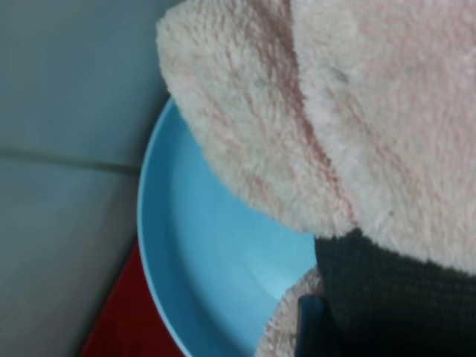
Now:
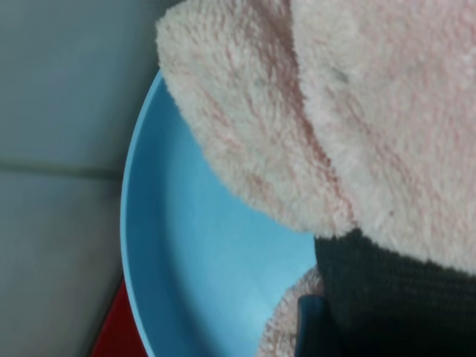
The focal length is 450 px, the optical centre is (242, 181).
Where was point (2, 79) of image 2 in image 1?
[63, 95]
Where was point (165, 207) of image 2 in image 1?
[171, 194]
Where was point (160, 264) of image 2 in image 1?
[166, 238]
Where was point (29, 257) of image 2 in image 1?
[65, 229]
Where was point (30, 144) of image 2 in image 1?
[76, 143]
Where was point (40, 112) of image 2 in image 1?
[85, 119]
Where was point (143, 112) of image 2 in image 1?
[160, 121]
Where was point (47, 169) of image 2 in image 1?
[85, 162]
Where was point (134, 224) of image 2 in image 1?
[148, 207]
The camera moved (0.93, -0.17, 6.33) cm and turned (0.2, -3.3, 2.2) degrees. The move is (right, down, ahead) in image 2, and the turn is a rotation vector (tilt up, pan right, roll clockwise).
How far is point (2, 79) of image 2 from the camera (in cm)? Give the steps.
In image 1: (63, 95)
Lens distortion: small
Without the rotation = (63, 95) rotated by (-0.2, 3.3, -2.2) degrees = (89, 105)
Parallax in x = 89 − 2 = 87 px
Pixels from centre = 89 − 242 = -153 px
Depth = (focal length × move right − pixels from centre × move ahead) / parallax = (450 × 0.93 − (-153) × 6.33) / 87 = (418.5 − (-968.49)) / 87 = 1386.99 / 87 = 15.9 cm
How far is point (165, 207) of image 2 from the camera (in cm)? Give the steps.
In image 1: (171, 194)
Lens distortion: small
Without the rotation = (171, 194) rotated by (-0.2, 3.3, -2.2) degrees = (198, 198)
Parallax in x = 198 − 165 = 33 px
Pixels from centre = 198 − 242 = -44 px
Depth = (focal length × move right − pixels from centre × move ahead) / parallax = (450 × 0.93 − (-44) × 6.33) / 33 = (418.5 − (-278.52)) / 33 = 697.02 / 33 = 21.1 cm
